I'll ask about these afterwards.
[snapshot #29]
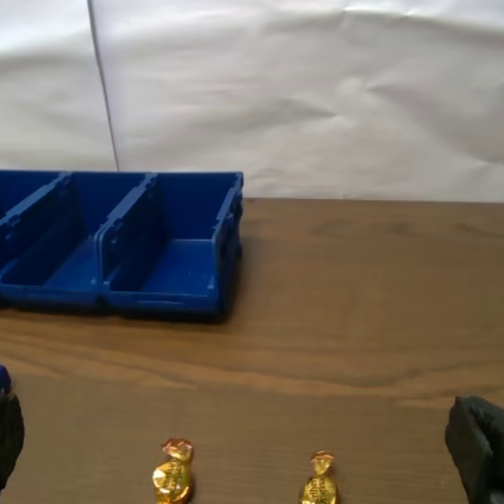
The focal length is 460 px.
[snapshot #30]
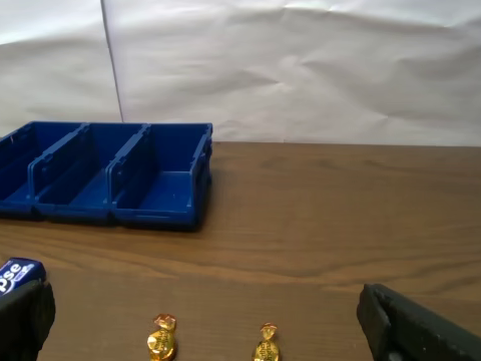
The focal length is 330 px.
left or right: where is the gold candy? left
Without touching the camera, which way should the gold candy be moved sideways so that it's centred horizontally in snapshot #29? right
